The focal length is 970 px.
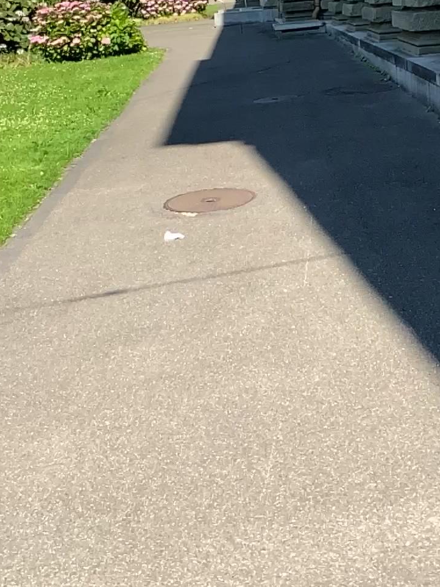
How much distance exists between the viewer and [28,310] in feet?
16.5

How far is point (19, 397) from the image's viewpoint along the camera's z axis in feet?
13.2

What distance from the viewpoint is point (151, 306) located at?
4.89 m

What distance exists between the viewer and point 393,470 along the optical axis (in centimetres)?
313

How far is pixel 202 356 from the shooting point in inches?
166

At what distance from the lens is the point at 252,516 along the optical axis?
2995 mm

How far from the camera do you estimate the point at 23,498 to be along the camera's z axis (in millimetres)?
3255

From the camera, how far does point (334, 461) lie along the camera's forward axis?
3.24 metres
